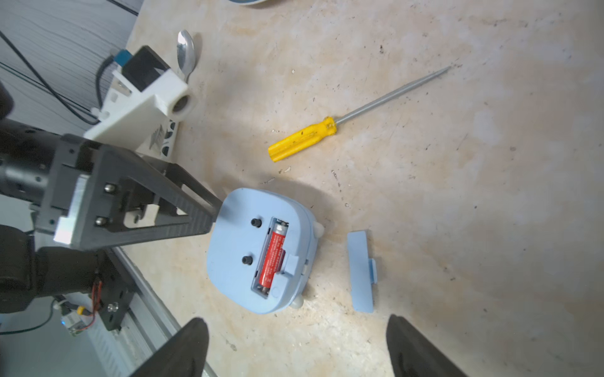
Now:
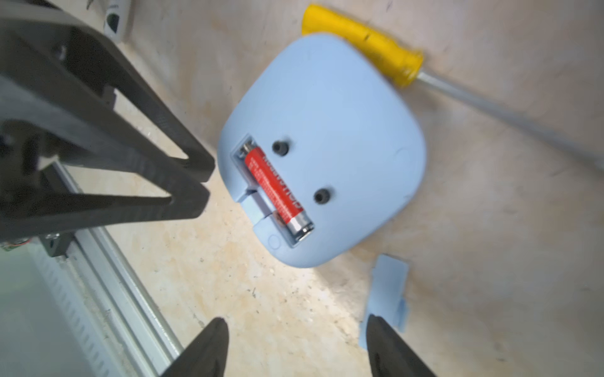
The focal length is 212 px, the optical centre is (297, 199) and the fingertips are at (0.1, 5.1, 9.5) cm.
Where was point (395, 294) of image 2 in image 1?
[365, 257]
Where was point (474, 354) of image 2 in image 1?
[433, 283]
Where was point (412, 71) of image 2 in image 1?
[332, 123]
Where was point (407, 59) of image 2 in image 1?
[326, 122]
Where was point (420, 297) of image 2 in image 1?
[383, 253]
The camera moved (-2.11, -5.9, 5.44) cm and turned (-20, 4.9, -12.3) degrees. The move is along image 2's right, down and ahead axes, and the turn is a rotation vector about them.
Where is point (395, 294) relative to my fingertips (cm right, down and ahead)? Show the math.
Same point in image 1: (365, 257)
Lens distortion: small
Corrected for the turn = (365, 257) rotated by (20, -4.9, 12.3) degrees = (338, 192)
Disparity in y = 192 - 294 = -102 px
Pixels from centre = 192 - 199 = -7 px
Depth = (focal length × move down - pixels from centre × move ahead) / disparity = (212 × (-5.9) - (-7) × 5.44) / (-102) = (-1250.8 - (-38.08)) / (-102) = -1212.72 / (-102) = 11.9 cm
Right of the camera ≈ 5.5 cm
Down from the camera ≈ 5.0 cm
Offset = (right, down, depth) - fingertips = (5.5, 5.0, 11.9) - (0.1, 5.1, 9.5) = (5.4, -0.1, 2.4) cm
Would closing now pinch that exact spot? no
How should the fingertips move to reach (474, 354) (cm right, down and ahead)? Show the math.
Same point in image 1: (433, 283)
Lens distortion: small
Corrected for the turn = (433, 283) rotated by (20, -4.9, 12.3) degrees = (388, 225)
Disparity in y = 225 - 354 = -129 px
Pixels from centre = 225 - 199 = 26 px
Depth = (focal length × move down - pixels from centre × move ahead) / disparity = (212 × (-5.9) - 26 × 5.44) / (-129) = (-1250.8 - 141.44) / (-129) = -1392.24 / (-129) = 10.8 cm
Right of the camera ≈ 9.1 cm
Down from the camera ≈ 7.4 cm
Offset = (right, down, depth) - fingertips = (9.1, 7.4, 10.8) - (0.1, 5.1, 9.5) = (9.0, 2.3, 1.3) cm
Would closing now pinch that exact spot? no
